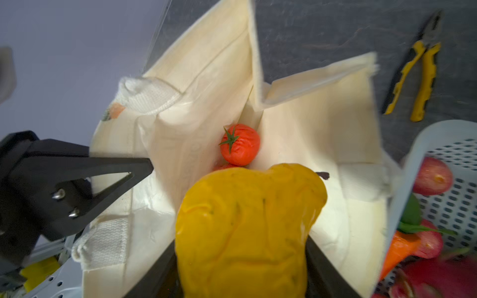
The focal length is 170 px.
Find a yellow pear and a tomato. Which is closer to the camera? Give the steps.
Yellow pear: at (248, 214), depth ~ 6.4 cm
Tomato: at (240, 144), depth ~ 30.6 cm
Comparison: 6.4 < 30.6
Closer to the camera: yellow pear
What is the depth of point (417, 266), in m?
0.239
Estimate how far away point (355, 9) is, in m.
0.331
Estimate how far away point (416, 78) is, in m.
0.293
